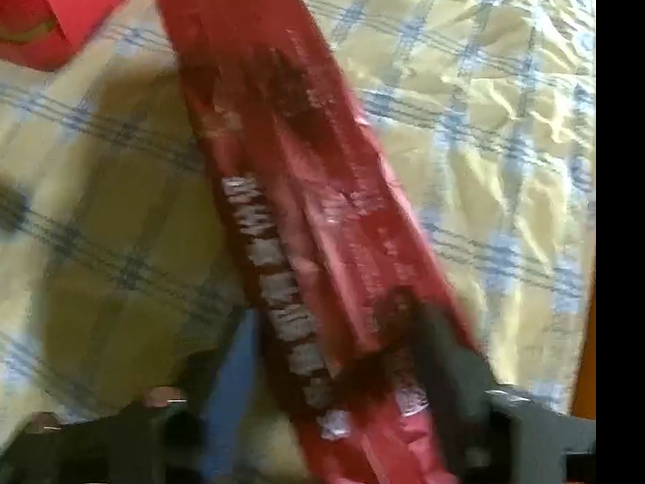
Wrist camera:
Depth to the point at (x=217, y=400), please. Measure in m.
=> 0.081
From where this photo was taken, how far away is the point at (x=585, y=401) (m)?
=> 0.118
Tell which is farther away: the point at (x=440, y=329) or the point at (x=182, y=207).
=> point at (x=182, y=207)
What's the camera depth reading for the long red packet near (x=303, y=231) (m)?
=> 0.131
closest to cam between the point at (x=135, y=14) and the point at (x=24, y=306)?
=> point at (x=24, y=306)
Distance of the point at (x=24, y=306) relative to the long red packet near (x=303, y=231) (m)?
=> 0.106
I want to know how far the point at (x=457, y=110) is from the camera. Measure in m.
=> 0.156
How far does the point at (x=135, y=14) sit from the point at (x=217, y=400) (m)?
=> 0.182
